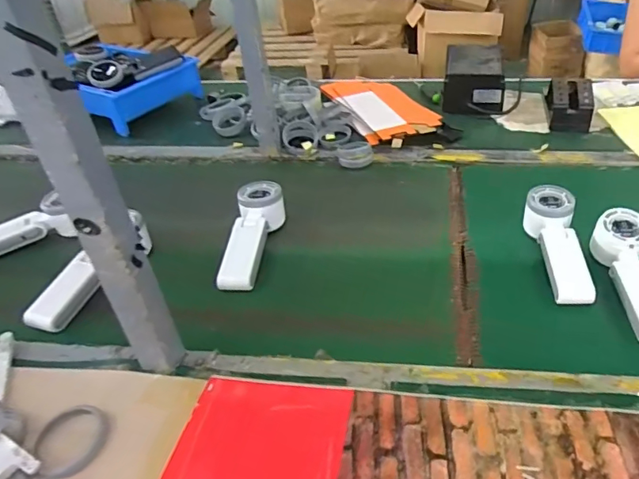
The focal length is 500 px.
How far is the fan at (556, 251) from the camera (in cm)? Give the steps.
Endpoints: (542, 184), (569, 305)
True span ≈ 15.1 cm
Span in pixels = √((569 - 542)² + (305 - 184)²) = 124 px
Distance = focal length × true span / span in pixels = 500 × 15.1 / 124 = 60.9 cm
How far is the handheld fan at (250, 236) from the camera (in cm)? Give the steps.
Endpoints: (267, 180), (240, 291)
True span ≈ 14.8 cm
Span in pixels = √((267 - 240)² + (291 - 180)²) = 114 px
Distance = focal length × true span / span in pixels = 500 × 14.8 / 114 = 64.9 cm
